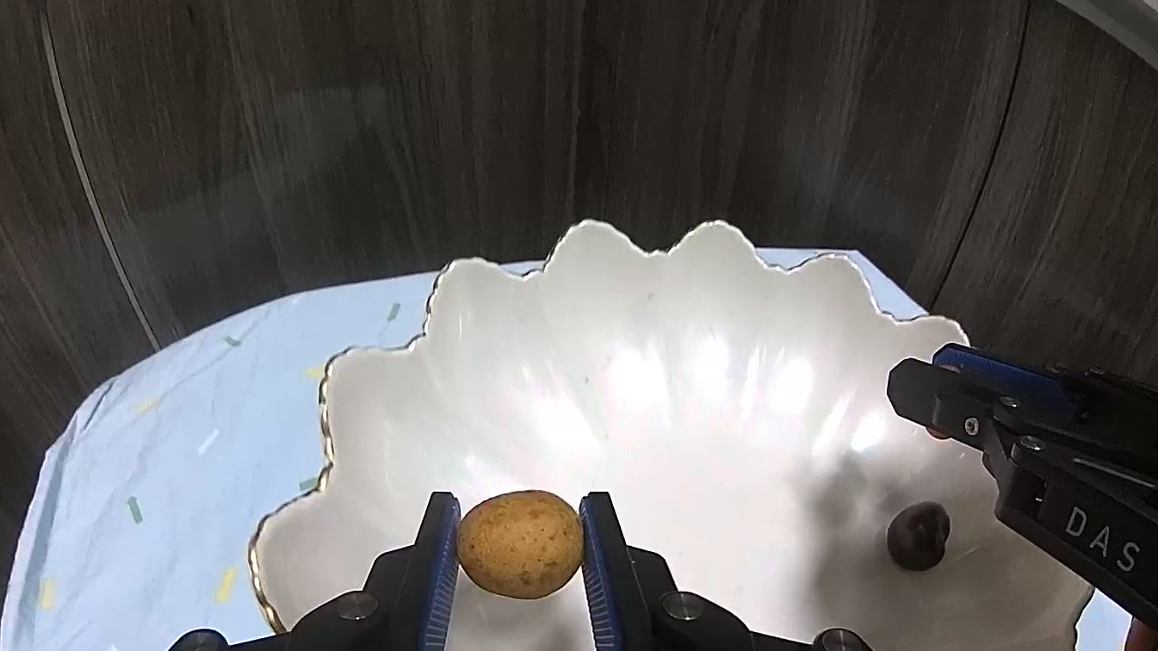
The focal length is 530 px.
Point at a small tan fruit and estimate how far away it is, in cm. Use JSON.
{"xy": [523, 539], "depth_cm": 10.2}
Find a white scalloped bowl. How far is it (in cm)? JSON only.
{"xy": [699, 383], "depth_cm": 22.6}
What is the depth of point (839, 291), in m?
0.210
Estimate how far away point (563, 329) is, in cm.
21.4
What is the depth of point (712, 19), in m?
0.344
